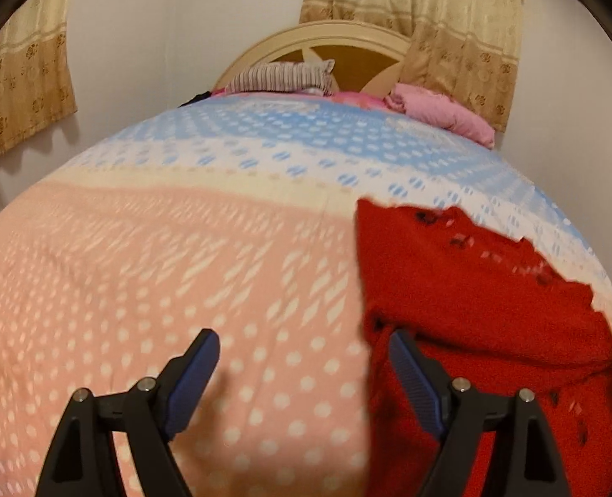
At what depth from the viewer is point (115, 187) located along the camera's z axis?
0.309 metres

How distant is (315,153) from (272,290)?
1.002 feet

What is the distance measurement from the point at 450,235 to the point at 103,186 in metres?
0.516

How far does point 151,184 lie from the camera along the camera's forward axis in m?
0.314

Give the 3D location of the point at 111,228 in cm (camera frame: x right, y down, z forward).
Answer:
(-22.4, -2.7, 23.3)

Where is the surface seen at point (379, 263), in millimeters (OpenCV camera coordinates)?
(61, 12, 207)

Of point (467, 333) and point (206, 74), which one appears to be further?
point (206, 74)

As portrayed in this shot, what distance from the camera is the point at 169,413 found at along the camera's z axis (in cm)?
5.7

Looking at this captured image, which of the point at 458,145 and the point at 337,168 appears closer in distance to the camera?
the point at 337,168

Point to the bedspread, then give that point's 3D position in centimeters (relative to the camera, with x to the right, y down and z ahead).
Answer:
(184, 272), at (-10.3, 1.9, 19.9)

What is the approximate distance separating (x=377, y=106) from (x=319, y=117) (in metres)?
0.630

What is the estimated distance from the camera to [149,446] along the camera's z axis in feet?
0.133

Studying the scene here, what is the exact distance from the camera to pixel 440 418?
0.057m

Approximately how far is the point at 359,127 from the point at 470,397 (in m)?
0.716

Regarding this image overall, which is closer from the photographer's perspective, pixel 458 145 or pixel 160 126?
pixel 160 126

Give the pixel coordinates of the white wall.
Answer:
(163, 43)

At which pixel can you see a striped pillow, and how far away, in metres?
(282, 77), 1.200 metres

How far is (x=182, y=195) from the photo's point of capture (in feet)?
0.949

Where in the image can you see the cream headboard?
[309, 43]

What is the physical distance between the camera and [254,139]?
0.457 metres

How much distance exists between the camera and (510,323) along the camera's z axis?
0.523 feet
